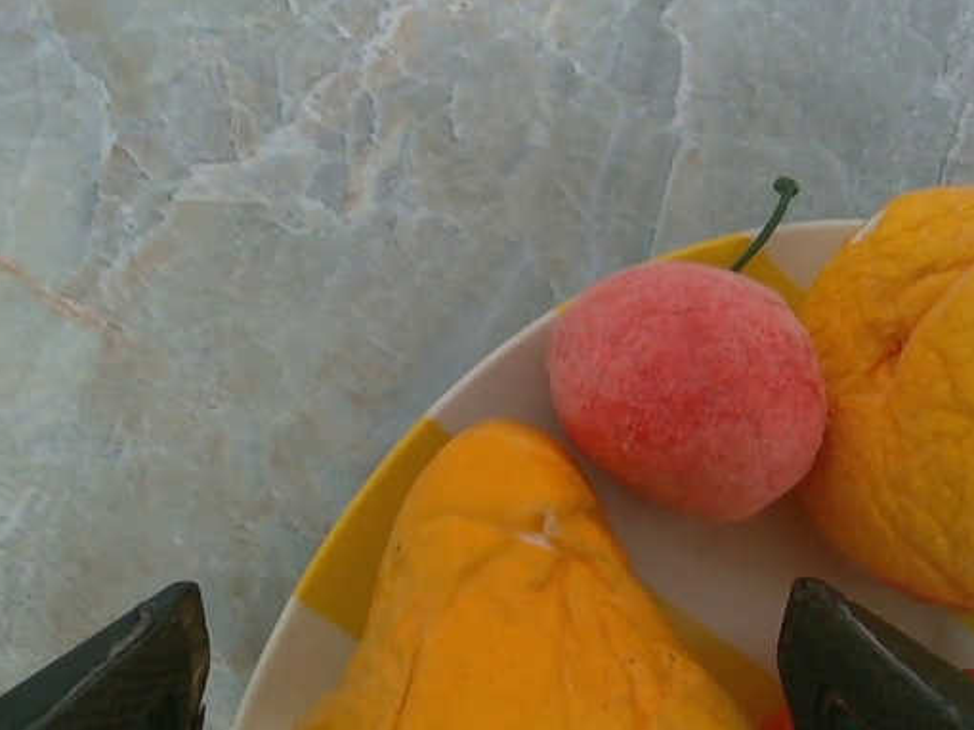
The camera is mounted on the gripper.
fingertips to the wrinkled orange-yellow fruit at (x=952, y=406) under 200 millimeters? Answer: Yes.
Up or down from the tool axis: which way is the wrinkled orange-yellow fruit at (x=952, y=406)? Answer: Up.
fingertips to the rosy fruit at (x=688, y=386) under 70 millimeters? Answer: Yes.
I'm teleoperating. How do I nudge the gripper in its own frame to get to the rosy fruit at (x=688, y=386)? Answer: Right 26 millimeters, up 24 millimeters, forward 18 millimeters.
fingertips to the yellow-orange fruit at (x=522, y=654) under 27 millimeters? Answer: Yes.
